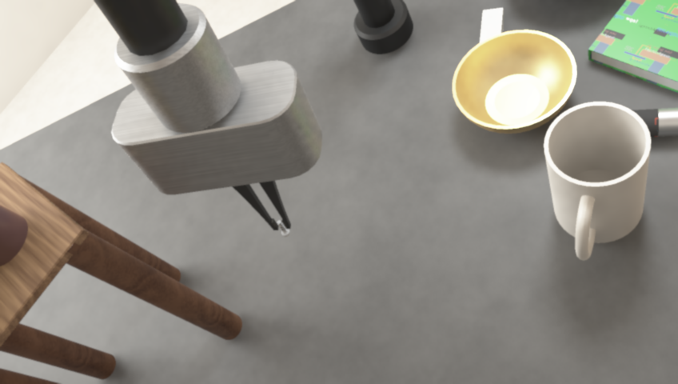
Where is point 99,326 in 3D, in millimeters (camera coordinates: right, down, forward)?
(-283, 158, 712)

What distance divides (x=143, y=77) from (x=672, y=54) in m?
0.496

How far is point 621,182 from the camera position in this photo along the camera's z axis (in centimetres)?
44.9

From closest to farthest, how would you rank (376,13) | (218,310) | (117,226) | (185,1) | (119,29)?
(119,29) < (218,310) < (376,13) < (117,226) < (185,1)

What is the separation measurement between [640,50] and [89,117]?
73.4cm

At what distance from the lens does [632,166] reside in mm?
528

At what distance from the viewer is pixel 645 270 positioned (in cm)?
51.9

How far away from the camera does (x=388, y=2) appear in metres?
0.696

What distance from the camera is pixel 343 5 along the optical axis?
0.807 metres

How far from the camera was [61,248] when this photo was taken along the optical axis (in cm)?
43.9

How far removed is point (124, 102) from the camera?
0.433 m

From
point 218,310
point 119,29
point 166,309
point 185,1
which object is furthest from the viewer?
point 185,1

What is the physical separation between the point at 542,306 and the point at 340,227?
0.222 metres

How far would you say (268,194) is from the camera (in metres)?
0.495

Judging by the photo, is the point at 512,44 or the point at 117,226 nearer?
the point at 512,44

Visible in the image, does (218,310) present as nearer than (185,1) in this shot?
Yes

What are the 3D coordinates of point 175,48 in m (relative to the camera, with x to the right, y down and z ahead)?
(-0.095, -0.083, 0.350)

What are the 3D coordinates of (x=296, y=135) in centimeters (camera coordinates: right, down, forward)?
(-2.9, -3.8, 40.4)

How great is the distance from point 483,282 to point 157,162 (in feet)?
1.044

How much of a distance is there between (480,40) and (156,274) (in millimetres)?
431

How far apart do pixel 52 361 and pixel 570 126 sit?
54.1cm

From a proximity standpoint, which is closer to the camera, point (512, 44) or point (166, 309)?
point (166, 309)

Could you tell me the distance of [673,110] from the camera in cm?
54.8
